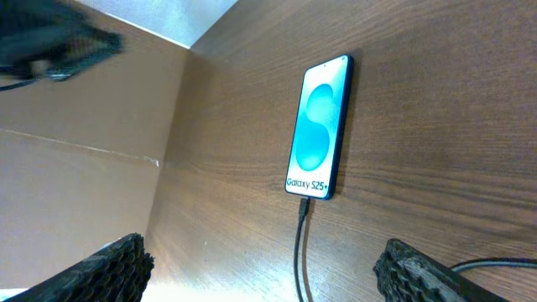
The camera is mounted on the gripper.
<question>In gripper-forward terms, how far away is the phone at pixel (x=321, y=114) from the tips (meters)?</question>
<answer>0.226 m.</answer>
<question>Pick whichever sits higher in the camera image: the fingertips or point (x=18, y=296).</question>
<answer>The fingertips.</answer>
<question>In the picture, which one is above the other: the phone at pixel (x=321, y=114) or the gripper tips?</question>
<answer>The phone at pixel (x=321, y=114).</answer>
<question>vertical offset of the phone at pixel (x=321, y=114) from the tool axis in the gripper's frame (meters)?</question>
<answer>Down by 0.020 m.</answer>
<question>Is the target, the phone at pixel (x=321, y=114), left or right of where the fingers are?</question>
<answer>Right.</answer>
